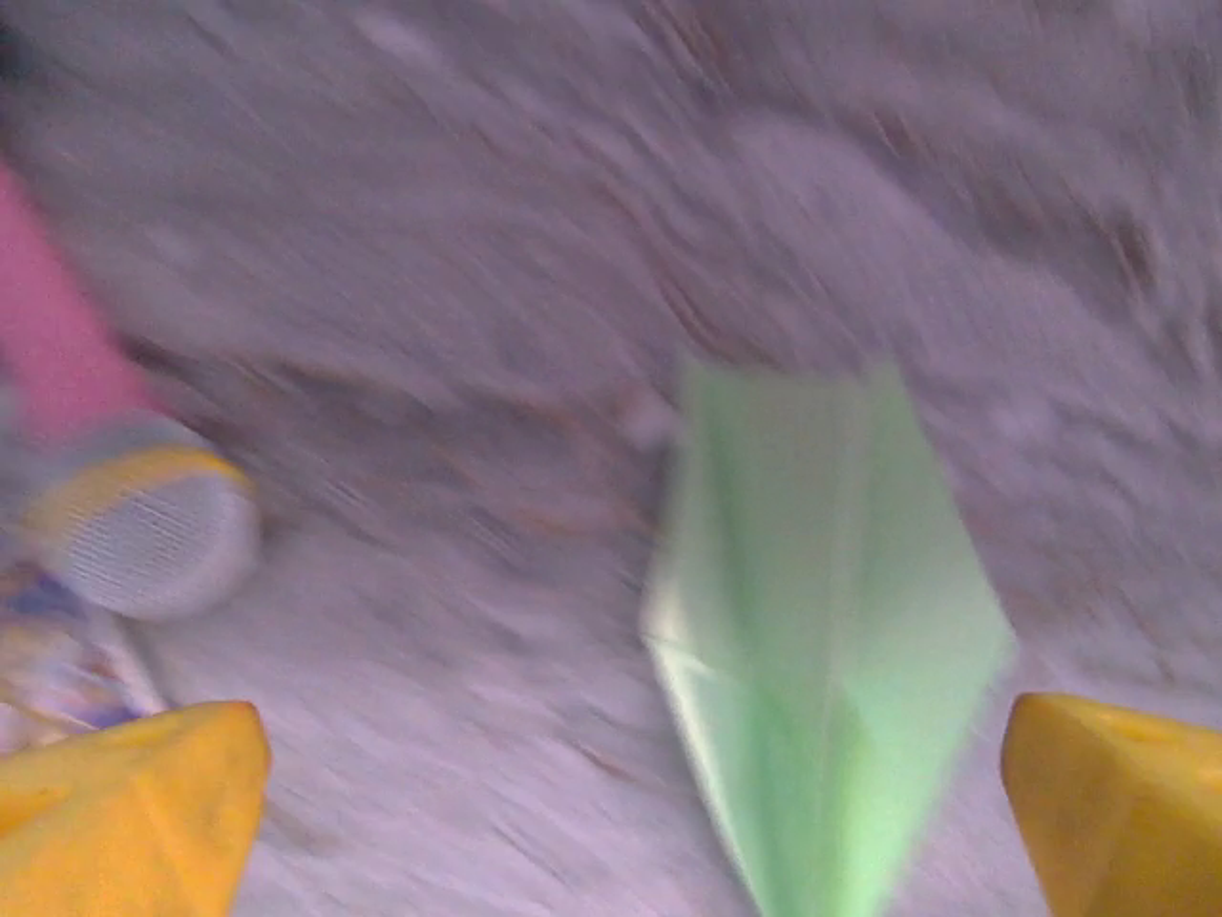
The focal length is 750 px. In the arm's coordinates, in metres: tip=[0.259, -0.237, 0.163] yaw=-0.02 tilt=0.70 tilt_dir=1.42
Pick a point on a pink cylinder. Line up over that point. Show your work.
Pink cylinder: at (58, 354)
Spot straight below the gripper: (579, 687)
Error right in the image ≈ -0.155 m
Error up in the image ≈ 0.095 m
Image right, in the arm's axes = (cos(yaw), sin(yaw)) = (cos(-0.02), sin(-0.02)) = (1.000, -0.020)
Image up, in the arm's axes = (-sin(yaw), cos(yaw)) = (0.020, 1.000)
Move = error right × image right + error up × image up = -0.155 × (1.000, -0.020) + 0.095 × (0.020, 1.000) = (-0.153, 0.098) m
Goal = tip + move = (0.259, -0.237) + (-0.153, 0.098) = (0.106, -0.139) m
Length of the move = √((-0.153)² + 0.098²) = 0.182 m
Lined up to begin with (within 0.02 m)? 0.182 ≥ 0.02, so no
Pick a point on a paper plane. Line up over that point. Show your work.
Paper plane: at (821, 631)
Spot straight below the gripper: (579, 687)
Error right in the image ≈ 0.080 m
Error up in the image ≈ 0.018 m
Image right, in the arm's axes = (cos(yaw), sin(yaw)) = (cos(-0.02), sin(-0.02)) = (1.000, -0.020)
Image up, in the arm's axes = (-sin(yaw), cos(yaw)) = (0.020, 1.000)
Move = error right × image right + error up × image up = 0.080 × (1.000, -0.020) + 0.018 × (0.020, 1.000) = (0.080, 0.016) m
Goal = tip + move = (0.259, -0.237) + (0.080, 0.016) = (0.339, -0.221) m
Length of the move = √(0.080² + 0.016²) = 0.082 m
Lined up to begin with (within 0.02 m)? 0.082 ≥ 0.02, so no
